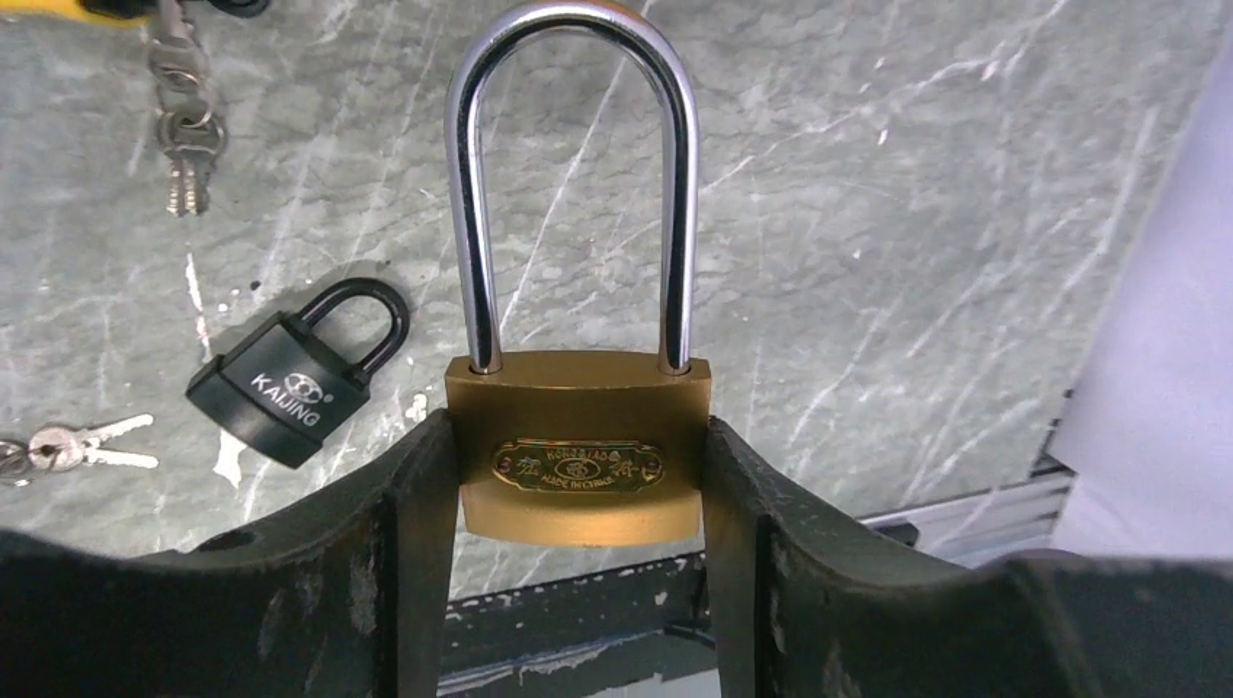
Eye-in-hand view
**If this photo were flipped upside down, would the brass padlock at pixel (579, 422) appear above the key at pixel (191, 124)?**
yes

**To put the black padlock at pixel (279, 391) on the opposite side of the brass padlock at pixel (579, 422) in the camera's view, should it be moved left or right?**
right

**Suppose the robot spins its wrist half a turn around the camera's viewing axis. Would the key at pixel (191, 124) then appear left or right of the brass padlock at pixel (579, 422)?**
right

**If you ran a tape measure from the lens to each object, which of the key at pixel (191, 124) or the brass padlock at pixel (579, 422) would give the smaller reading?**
the brass padlock

